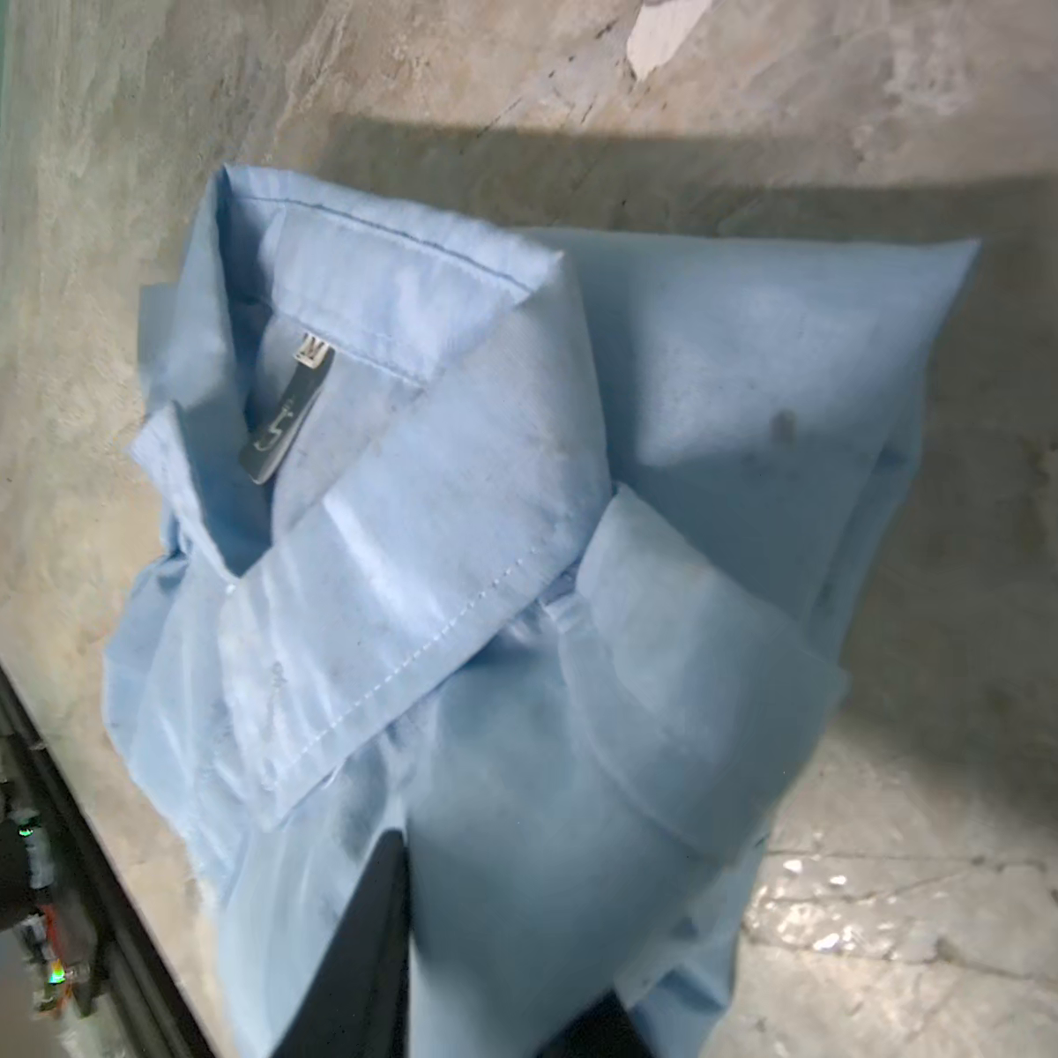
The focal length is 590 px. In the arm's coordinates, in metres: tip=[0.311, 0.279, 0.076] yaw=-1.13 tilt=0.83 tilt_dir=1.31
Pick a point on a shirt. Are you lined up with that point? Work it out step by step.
Shirt: at (499, 549)
Where the gripper would land if lowered straight down: (622, 747)
Error right in the image ≈ 0.004 m
Error up in the image ≈ 0.046 m
Image right, in the arm's axes = (cos(yaw), sin(yaw)) = (cos(-1.13), sin(-1.13)) = (0.427, -0.904)
Image up, in the arm's axes = (-sin(yaw), cos(yaw)) = (0.904, 0.427)
Move = error right × image right + error up × image up = 0.004 × (0.427, -0.904) + 0.046 × (0.904, 0.427) = (0.043, 0.016) m
Target = tip + move = (0.311, 0.279) + (0.043, 0.016) = (0.354, 0.295) m
Length of the move = √(0.043² + 0.016²) = 0.046 m
Lined up (within 0.02 m)? 0.046 ≥ 0.02, so no
